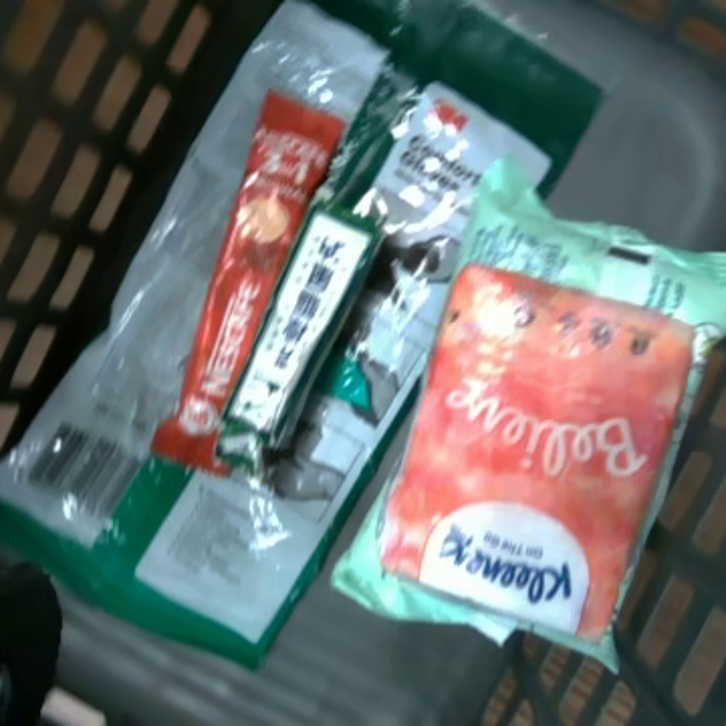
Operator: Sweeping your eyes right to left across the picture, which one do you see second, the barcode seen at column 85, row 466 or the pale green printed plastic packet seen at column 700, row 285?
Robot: the barcode
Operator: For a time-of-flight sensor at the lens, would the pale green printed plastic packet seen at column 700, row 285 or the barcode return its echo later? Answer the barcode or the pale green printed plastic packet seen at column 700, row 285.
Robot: the barcode
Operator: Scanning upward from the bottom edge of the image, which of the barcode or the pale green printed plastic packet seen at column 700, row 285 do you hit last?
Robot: the pale green printed plastic packet
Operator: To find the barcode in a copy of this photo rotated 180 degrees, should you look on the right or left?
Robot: right
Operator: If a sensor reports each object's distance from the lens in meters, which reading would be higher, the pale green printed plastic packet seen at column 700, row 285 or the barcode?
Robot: the barcode
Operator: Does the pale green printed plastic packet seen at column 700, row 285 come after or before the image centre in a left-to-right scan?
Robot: after
